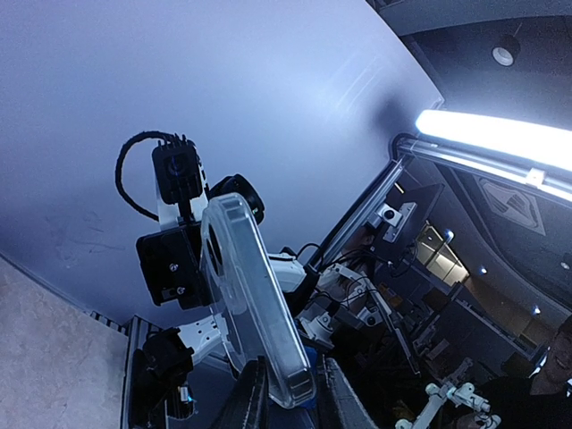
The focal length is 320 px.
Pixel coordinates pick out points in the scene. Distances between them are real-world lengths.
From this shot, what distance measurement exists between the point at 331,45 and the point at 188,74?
31.1 centimetres

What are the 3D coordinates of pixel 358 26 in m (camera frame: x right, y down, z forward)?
(0.163, -0.430, 0.620)

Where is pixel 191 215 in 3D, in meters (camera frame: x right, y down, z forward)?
(-0.084, 0.001, 0.271)

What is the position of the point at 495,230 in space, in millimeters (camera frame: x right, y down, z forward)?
(2908, 209, 3749)

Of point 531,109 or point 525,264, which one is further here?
point 525,264

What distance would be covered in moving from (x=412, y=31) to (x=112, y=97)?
284.7cm

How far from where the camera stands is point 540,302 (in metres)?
3.71

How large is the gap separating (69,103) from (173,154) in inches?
18.04

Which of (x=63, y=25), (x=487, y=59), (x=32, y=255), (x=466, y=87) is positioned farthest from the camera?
(x=466, y=87)

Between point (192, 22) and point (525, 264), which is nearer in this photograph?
point (192, 22)

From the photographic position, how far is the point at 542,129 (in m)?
0.35

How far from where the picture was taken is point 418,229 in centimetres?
64.8

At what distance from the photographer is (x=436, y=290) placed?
3.35 m

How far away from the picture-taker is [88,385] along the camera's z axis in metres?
0.41

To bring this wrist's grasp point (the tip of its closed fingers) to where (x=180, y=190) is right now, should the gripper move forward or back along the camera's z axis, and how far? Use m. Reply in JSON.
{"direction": "forward", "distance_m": 0.151}

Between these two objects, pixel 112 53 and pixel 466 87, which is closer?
pixel 112 53

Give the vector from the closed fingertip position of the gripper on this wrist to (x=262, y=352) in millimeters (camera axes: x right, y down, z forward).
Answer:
(-9, -7, 1)

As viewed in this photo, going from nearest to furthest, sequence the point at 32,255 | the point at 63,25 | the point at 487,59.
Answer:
1. the point at 63,25
2. the point at 32,255
3. the point at 487,59

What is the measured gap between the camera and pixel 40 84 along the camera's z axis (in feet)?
1.48

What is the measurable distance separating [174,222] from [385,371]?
3.30 metres

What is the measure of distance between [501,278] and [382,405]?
11.211 ft

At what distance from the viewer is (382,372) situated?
2929 millimetres

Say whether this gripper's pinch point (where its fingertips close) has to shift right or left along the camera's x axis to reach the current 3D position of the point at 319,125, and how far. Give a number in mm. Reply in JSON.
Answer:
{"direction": "right", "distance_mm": 70}

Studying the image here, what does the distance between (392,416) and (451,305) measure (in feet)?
5.39

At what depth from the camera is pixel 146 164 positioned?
0.58 meters

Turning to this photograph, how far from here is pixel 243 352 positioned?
0.399 feet

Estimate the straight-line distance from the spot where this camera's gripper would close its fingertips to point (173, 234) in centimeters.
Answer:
18.7
